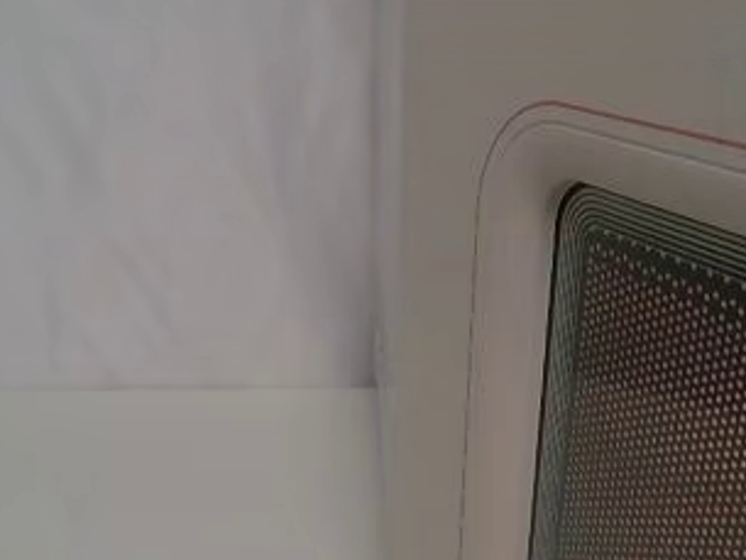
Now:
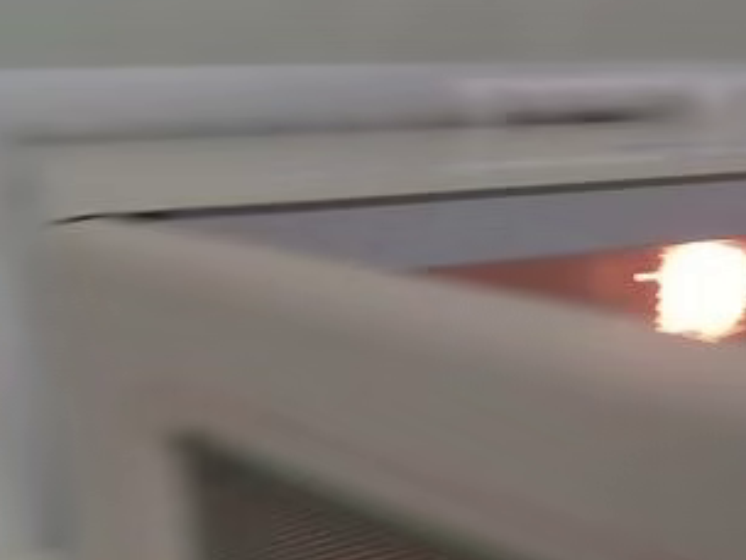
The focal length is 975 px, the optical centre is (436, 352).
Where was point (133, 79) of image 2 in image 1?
out of view
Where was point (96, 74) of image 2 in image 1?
out of view
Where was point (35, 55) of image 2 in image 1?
out of view
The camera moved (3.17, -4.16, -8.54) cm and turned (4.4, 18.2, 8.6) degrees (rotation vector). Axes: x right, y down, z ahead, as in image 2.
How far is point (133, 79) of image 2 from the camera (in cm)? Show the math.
In image 1: out of view, so can't triangulate
Estimated depth ~ 56.5 cm
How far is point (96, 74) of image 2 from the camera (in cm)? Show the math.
In image 1: out of view, so can't triangulate
Estimated depth ~ 55.7 cm
